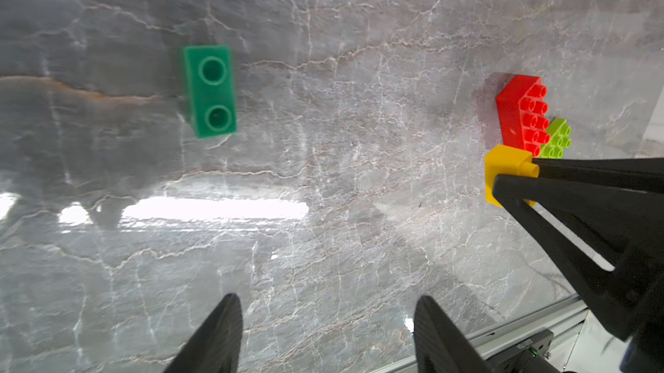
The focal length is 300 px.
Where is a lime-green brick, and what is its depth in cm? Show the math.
Pixel: (212, 116)
Opposite edges: (187, 93), (233, 88)
Size in pixels = sqrt((233 - 187)^2 + (93 - 88)^2) = 46 px
Physical size: about 1.6 cm
Distance from the camera = focal length * physical size / size in pixels = 300 * 1.6 / 46 = 10.4 cm
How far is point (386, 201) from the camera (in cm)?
20.8
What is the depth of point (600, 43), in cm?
32.8
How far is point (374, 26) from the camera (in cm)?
16.5
